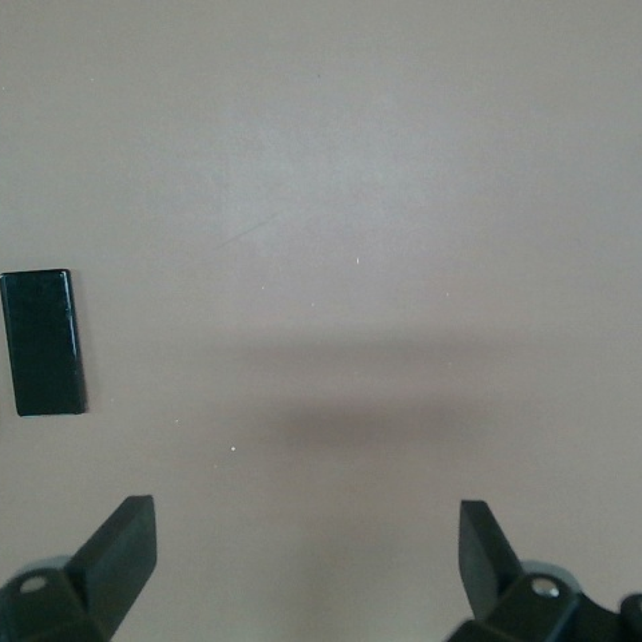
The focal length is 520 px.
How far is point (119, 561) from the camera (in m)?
0.126
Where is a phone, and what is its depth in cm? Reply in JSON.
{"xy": [39, 308], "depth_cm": 54.4}
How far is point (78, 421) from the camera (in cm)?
56.8
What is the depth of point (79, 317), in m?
0.553
